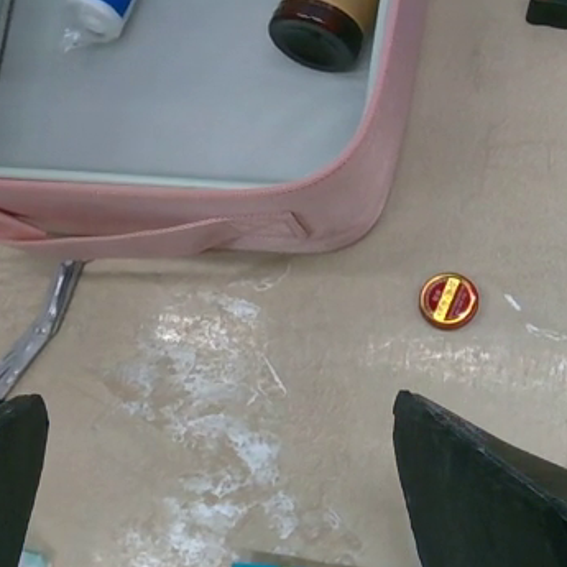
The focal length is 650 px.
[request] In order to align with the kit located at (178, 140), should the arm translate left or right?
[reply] Left
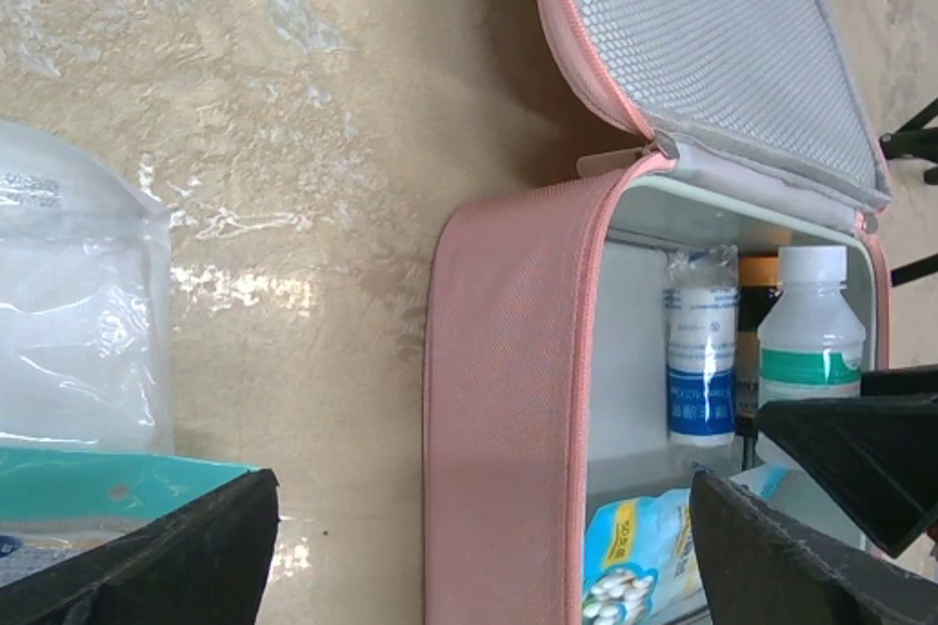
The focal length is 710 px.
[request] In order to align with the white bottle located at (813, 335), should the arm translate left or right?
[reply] Right
